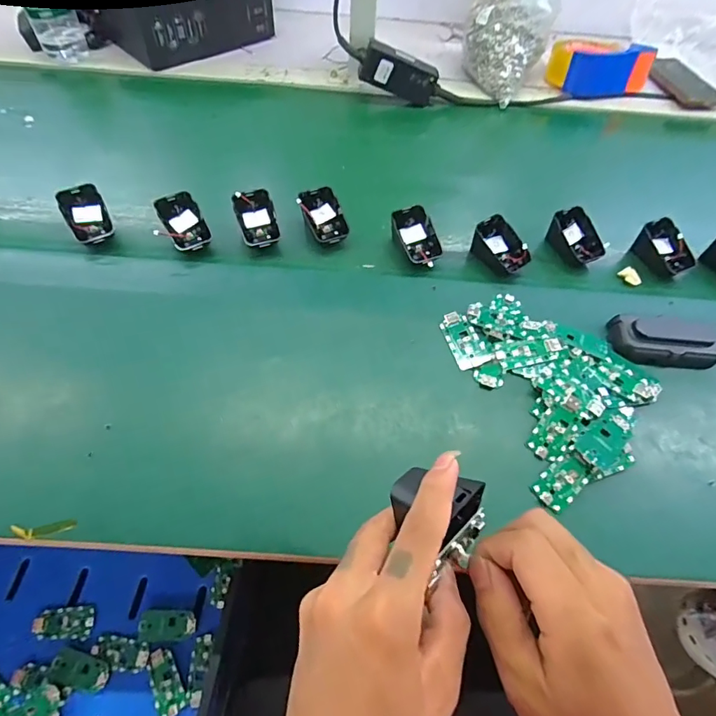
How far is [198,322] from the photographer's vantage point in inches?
18.92

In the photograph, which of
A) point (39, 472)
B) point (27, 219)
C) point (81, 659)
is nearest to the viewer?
point (39, 472)

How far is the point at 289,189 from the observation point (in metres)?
0.686

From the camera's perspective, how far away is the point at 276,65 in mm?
777

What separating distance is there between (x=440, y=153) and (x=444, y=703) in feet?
2.360

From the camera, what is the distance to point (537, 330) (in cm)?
47.7

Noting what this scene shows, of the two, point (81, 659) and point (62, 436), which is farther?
point (81, 659)

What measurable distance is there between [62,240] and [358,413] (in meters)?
0.408

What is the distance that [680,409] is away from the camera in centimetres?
45.7

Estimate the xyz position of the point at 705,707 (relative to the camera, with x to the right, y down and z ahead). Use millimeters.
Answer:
(604, 608, 807)

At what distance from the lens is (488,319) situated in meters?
0.483

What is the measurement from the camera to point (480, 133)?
77.8 centimetres

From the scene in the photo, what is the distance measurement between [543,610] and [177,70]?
88.4cm

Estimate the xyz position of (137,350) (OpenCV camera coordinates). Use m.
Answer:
(-0.220, -0.007, 0.463)

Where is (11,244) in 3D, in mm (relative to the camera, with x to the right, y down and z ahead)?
(-398, -130, 532)

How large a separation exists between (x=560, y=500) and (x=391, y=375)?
184 mm

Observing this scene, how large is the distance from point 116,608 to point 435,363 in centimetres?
46.3

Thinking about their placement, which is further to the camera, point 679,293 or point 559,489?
point 679,293

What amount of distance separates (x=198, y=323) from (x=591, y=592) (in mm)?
408

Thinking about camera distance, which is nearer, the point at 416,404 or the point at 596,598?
the point at 596,598

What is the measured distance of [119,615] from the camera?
0.534 meters

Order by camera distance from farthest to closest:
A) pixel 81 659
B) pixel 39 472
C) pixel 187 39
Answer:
1. pixel 187 39
2. pixel 81 659
3. pixel 39 472

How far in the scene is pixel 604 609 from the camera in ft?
0.664
